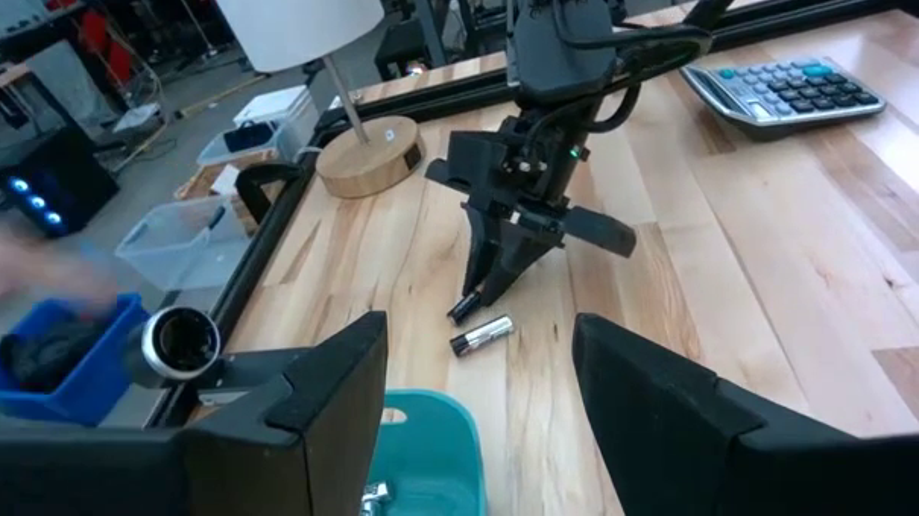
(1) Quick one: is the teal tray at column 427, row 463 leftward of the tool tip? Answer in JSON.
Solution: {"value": true}
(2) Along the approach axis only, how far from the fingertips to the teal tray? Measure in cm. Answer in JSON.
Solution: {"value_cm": 13.7}
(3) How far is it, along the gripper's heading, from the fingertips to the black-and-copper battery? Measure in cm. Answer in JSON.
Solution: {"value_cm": 23.2}
